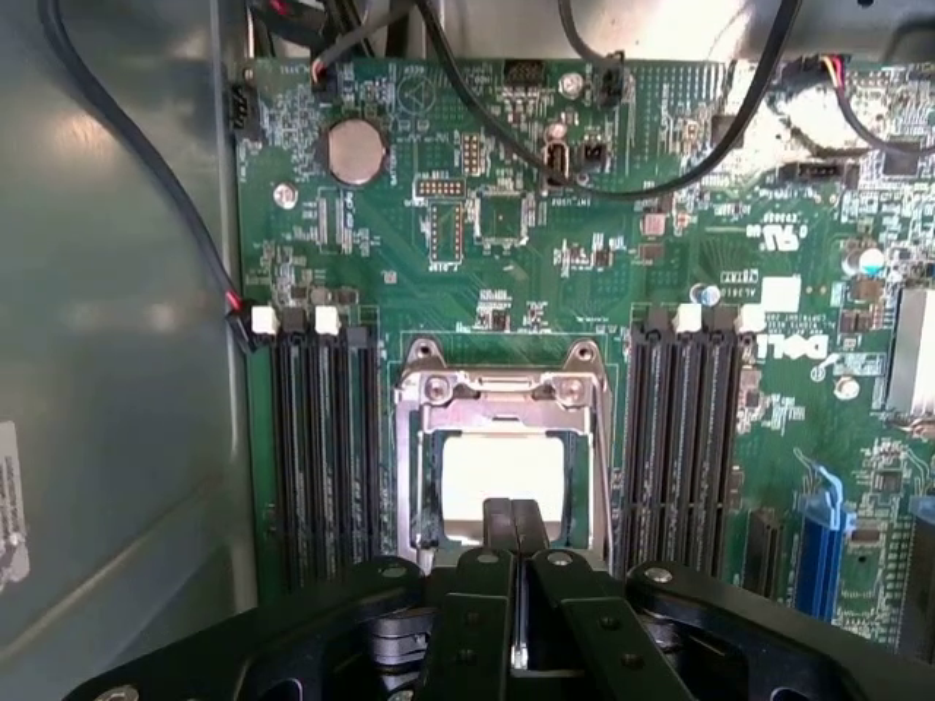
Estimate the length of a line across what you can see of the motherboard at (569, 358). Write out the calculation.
True span ≈ 22.6 cm
Edge pixels: (250, 358), (924, 358)
Span in pixels = 924 - 250 = 674 px
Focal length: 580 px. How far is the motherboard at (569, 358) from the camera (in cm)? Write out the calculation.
Distance from the camera = focal length * true span / span in pixels = 580 * 22.6 / 674 = 19.4 cm
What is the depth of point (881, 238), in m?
0.19
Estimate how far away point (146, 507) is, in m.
0.15
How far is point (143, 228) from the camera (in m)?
0.14
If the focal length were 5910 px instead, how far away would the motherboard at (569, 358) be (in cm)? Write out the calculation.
Distance from the camera = focal length * true span / span in pixels = 5910 * 22.6 / 674 = 198.2 cm
